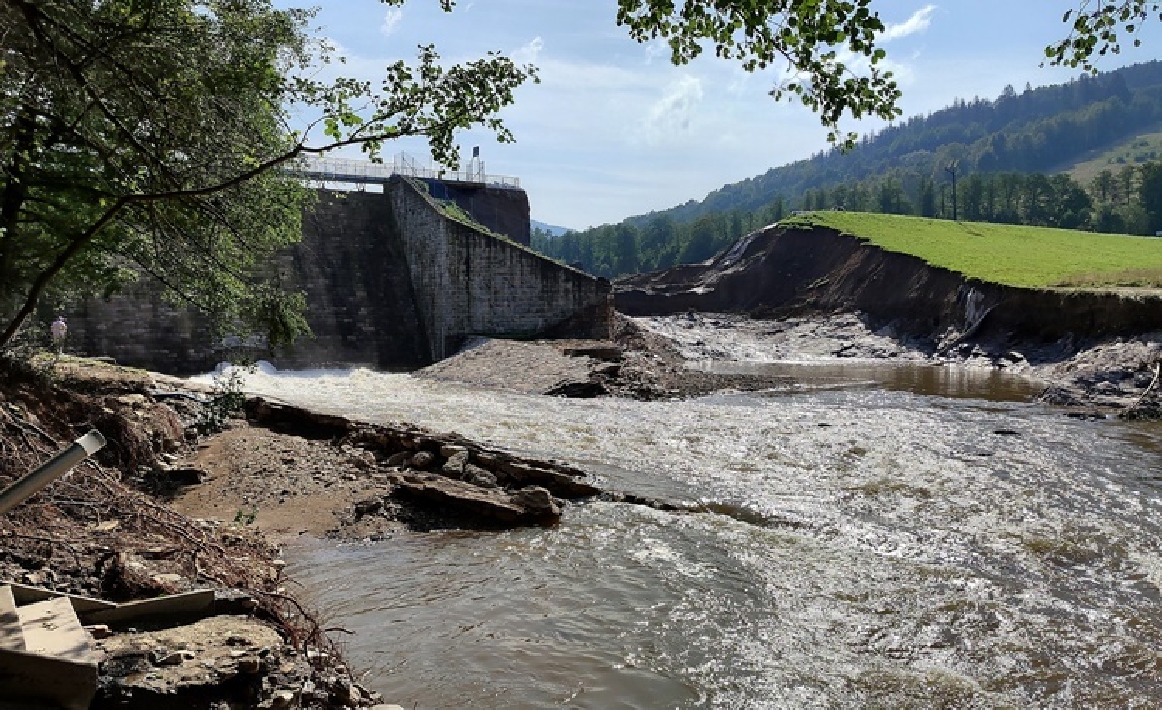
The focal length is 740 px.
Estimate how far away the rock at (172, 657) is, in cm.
364.8
